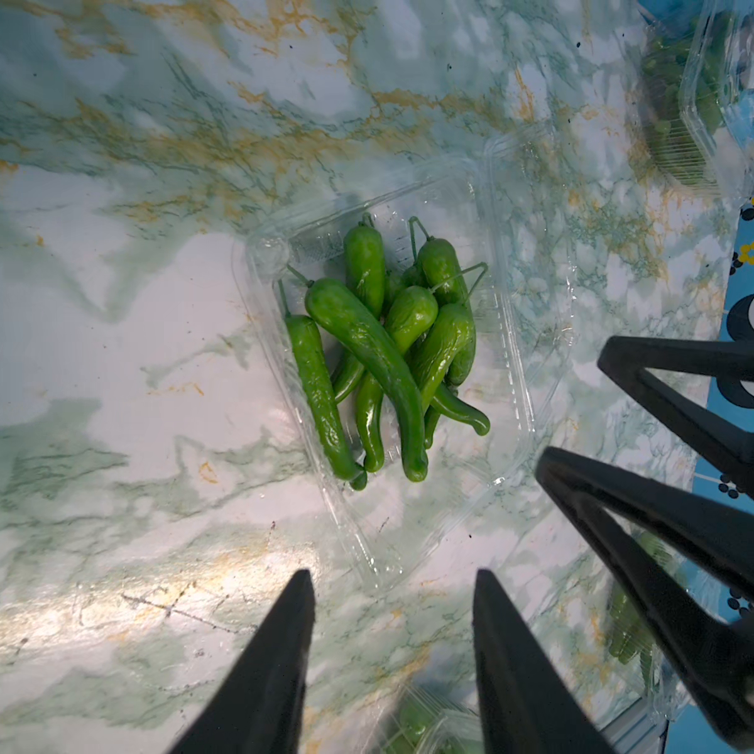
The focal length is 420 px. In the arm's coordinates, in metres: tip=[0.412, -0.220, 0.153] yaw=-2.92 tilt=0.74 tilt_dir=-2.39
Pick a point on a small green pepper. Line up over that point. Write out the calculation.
Small green pepper: at (342, 315)
Going straight down, the gripper lands at: (205, 440)
Gap right in the image ≈ 0.055 m
Gap up in the image ≈ 0.055 m
Image right, in the arm's axes = (cos(yaw), sin(yaw)) = (cos(-2.92), sin(-2.92)) = (-0.976, -0.220)
Image up, in the arm's axes = (-sin(yaw), cos(yaw)) = (0.220, -0.976)
Move = gap right × image right + gap up × image up = 0.055 × (-0.976, -0.220) + 0.055 × (0.220, -0.976) = (-0.042, -0.066) m
New position = tip + move = (0.412, -0.220) + (-0.042, -0.066) = (0.370, -0.286) m
Length of the move = √((-0.042)² + (-0.066)²) = 0.078 m
Lined up to begin with (within 0.02 m)? 0.078 ≥ 0.02, so no
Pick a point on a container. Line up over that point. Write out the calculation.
Container: at (484, 202)
Going straight down, the gripper lands at: (205, 440)
Gap right in the image ≈ 0.192 m
Gap up in the image ≈ 0.125 m
Image right, in the arm's axes = (cos(yaw), sin(yaw)) = (cos(-2.92), sin(-2.92)) = (-0.976, -0.220)
Image up, in the arm's axes = (-sin(yaw), cos(yaw)) = (0.220, -0.976)
Move = gap right × image right + gap up × image up = 0.192 × (-0.976, -0.220) + 0.125 × (0.220, -0.976) = (-0.160, -0.164) m
New position = tip + move = (0.412, -0.220) + (-0.160, -0.164) = (0.252, -0.384) m
Length of the move = √((-0.160)² + (-0.164)²) = 0.229 m
Lined up to begin with (within 0.02 m)? 0.229 ≥ 0.02, so no
